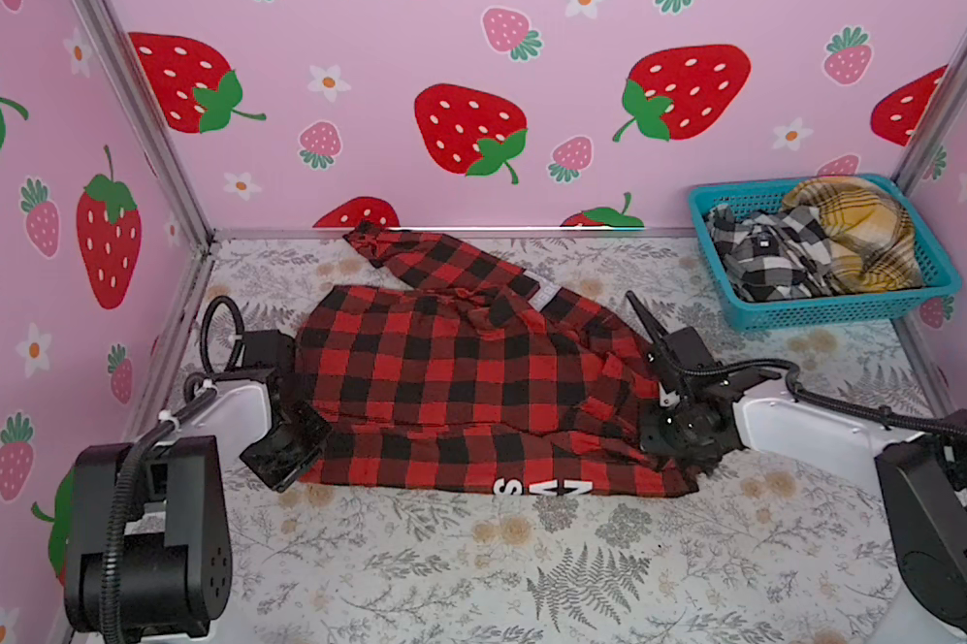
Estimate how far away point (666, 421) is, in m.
0.819
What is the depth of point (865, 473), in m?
0.541
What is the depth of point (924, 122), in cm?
109.2
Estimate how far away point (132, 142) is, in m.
1.066
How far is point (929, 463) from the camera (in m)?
0.493
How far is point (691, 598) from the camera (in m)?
0.851
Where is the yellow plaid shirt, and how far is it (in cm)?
(872, 241), 108.9 cm
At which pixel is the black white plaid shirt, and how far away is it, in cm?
(787, 253), 107.6 cm
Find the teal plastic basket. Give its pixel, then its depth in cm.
(941, 279), 105.4 cm
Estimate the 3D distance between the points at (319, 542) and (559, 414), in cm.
35.6
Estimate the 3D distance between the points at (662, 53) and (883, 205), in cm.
42.0
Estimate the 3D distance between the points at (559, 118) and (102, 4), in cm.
64.4
